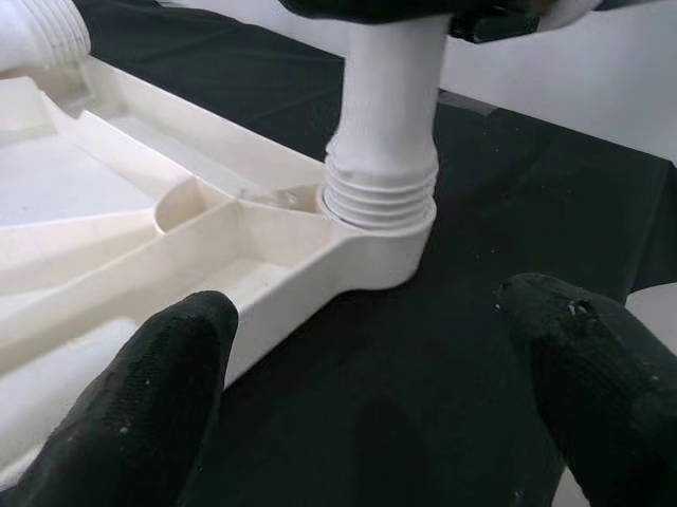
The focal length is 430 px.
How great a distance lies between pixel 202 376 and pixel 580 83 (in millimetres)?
405

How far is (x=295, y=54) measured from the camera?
0.452 metres

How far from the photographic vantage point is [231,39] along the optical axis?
0.470 m

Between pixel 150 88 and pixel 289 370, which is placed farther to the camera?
pixel 150 88

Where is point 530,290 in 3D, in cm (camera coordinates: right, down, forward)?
(3.8, 0.8, 8.8)

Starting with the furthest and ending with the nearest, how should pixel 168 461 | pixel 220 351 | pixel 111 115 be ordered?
pixel 111 115 → pixel 220 351 → pixel 168 461

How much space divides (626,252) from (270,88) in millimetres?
301

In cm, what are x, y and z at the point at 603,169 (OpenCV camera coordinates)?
(19.2, -6.2, 32.1)

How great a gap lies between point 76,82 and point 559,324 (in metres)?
0.352

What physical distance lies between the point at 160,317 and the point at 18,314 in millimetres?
97

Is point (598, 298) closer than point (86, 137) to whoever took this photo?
Yes

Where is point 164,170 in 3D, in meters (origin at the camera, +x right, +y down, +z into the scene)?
(-0.097, -0.044, 0.229)

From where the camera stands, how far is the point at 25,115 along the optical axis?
27.4 centimetres

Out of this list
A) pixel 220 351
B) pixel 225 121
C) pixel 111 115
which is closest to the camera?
pixel 220 351

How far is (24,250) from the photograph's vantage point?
18.0cm

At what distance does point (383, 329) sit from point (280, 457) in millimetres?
71

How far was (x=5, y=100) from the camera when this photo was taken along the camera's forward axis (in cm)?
27.1

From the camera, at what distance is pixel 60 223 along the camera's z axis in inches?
7.32

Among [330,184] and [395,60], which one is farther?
[330,184]

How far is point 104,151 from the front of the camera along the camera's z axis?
256 millimetres

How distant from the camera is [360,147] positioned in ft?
0.560

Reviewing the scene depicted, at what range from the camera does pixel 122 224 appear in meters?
0.192

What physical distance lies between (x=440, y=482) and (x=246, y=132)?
0.201 metres
